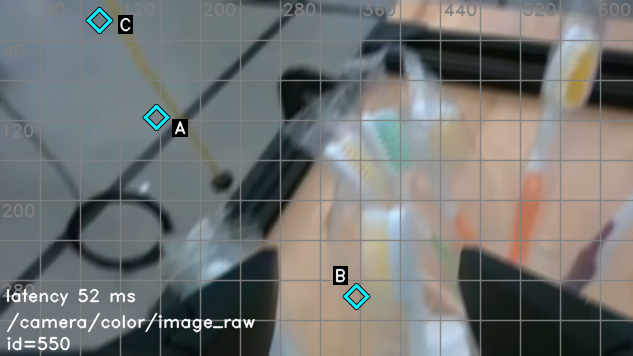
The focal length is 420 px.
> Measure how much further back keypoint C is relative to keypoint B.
About 2.47m further away.
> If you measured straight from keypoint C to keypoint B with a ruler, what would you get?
Approximately 3.06m.
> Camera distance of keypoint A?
1.95m.
